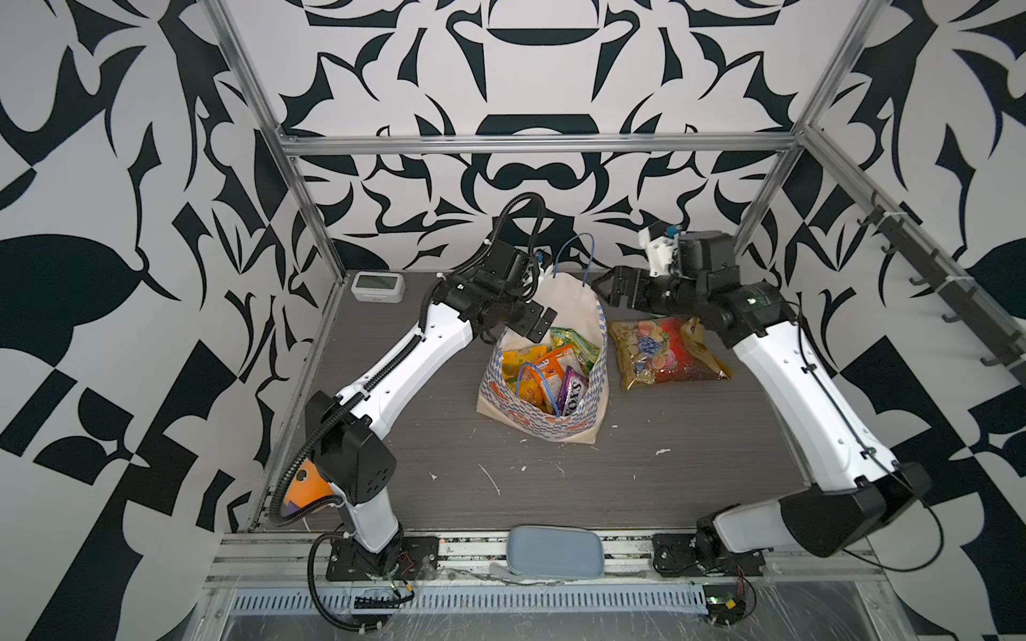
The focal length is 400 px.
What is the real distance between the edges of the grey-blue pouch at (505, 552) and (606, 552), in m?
0.183
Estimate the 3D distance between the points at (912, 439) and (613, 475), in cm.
51.1
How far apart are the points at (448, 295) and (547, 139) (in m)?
0.573
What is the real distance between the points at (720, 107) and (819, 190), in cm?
28.5
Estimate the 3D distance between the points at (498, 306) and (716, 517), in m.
0.492
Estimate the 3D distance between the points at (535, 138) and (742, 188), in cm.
56.4
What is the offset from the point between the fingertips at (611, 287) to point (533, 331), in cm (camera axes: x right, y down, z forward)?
-14.1, 7.9, -0.8
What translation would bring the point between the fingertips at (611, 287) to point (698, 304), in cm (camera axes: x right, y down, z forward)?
6.8, 3.5, -19.9
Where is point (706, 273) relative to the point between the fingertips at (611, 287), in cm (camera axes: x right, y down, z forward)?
7.6, -0.5, -20.5
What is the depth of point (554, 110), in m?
0.912
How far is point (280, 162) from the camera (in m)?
0.970
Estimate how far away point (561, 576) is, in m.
0.720
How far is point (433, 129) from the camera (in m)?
0.938
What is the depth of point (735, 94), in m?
0.884
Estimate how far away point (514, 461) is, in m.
0.874
